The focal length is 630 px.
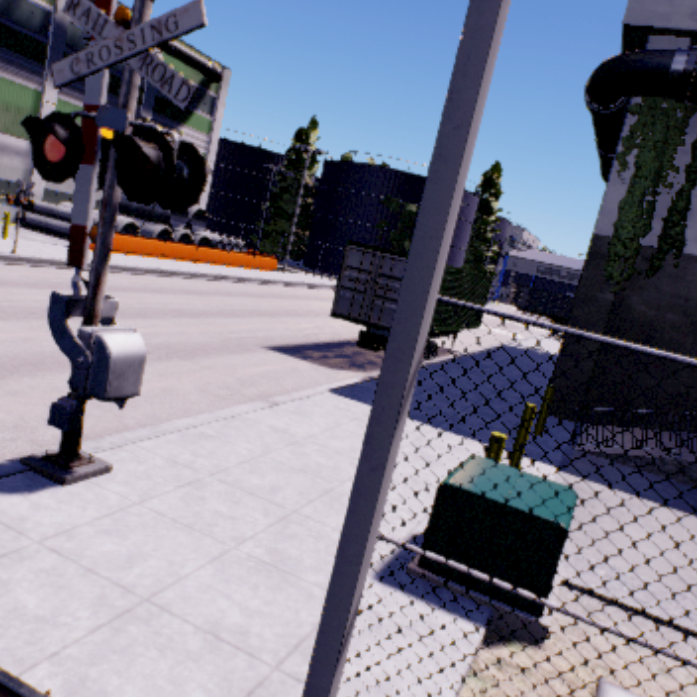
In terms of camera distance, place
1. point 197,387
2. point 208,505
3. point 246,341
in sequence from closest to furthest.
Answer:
point 208,505, point 197,387, point 246,341

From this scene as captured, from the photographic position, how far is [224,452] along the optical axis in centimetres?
888

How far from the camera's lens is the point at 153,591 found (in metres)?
5.35

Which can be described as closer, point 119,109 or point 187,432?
point 119,109

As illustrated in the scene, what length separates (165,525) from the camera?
21.3ft

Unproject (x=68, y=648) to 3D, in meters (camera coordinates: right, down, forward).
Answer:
(-1.96, 2.10, 4.47)

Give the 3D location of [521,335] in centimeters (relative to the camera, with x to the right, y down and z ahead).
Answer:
(1296, -95, 4711)

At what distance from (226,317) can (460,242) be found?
5254cm

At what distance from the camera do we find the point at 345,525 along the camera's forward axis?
3.87 meters

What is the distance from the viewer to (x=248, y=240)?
71.3 meters

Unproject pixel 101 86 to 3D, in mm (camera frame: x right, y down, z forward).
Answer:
(-2587, -2755, 6733)

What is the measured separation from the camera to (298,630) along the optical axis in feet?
17.2

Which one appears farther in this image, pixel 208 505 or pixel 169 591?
pixel 208 505

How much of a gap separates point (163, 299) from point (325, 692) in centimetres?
2104

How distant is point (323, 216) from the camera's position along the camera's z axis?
70.9 m

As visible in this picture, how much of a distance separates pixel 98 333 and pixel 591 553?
672 cm

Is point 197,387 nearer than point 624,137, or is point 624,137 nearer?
point 197,387

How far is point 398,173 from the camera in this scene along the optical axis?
66143mm

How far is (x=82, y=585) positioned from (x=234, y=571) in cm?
133

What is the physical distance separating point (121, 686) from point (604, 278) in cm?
1514

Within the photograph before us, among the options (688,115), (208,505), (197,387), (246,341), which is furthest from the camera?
(246,341)

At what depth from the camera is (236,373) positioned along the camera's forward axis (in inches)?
584

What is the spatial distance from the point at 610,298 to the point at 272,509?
12.2 meters
